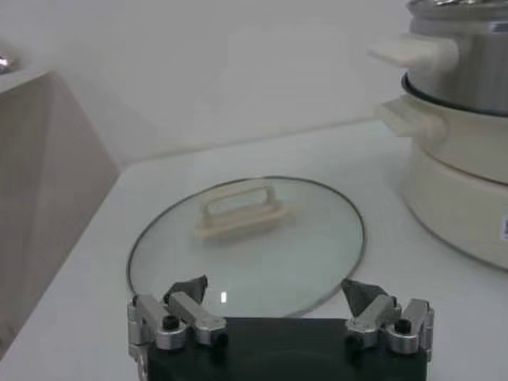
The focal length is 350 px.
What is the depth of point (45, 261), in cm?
80.6
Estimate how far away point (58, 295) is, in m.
0.393
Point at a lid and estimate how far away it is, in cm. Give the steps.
Location: (267, 234)
Endpoints: (134, 246), (364, 246)
Apparent size = 364 − 134 = 230 px
Real size ≈ 28.0 cm
Depth = focal length × real size / apparent size = 350 × 28.0 / 230 = 42.6 cm
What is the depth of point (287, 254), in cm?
39.1
